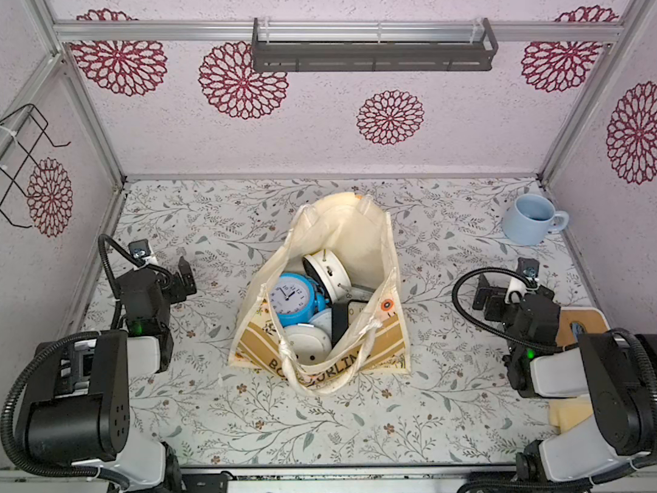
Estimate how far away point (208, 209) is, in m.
1.169
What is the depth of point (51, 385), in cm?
47.0
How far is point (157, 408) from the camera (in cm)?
85.0
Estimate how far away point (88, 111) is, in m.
1.076
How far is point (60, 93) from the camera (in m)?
1.019
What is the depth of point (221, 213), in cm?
115.9
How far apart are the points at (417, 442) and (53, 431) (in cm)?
60.7
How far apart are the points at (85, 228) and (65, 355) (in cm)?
71.2
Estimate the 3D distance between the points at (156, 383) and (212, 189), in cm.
51.9
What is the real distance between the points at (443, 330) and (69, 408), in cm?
71.8
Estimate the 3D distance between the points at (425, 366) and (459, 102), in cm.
62.8
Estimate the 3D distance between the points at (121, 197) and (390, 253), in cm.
76.9
